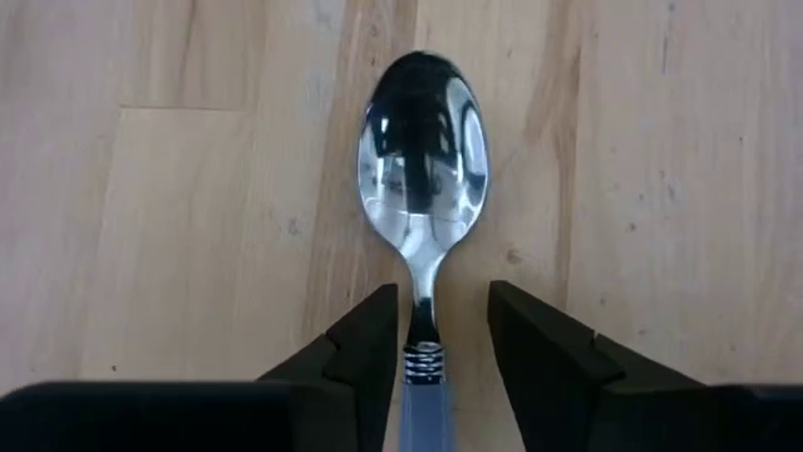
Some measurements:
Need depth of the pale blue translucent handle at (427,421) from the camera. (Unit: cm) approx. 9.4 cm
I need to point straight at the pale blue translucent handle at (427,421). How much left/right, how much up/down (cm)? left by 0.5 cm, down by 2.0 cm
